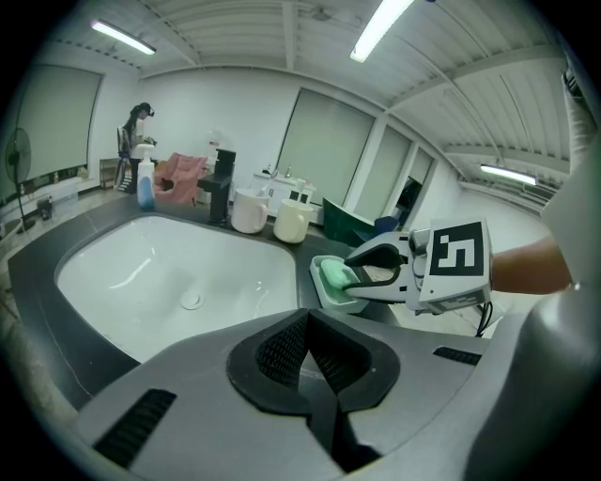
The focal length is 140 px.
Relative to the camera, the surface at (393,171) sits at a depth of 2.6 m.
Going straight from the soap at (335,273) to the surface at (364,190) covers 3.0 m.
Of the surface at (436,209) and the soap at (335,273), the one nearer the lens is the soap at (335,273).
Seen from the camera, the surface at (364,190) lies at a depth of 2.8 m.
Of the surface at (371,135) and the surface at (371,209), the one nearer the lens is the surface at (371,135).
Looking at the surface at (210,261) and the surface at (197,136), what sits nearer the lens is the surface at (210,261).
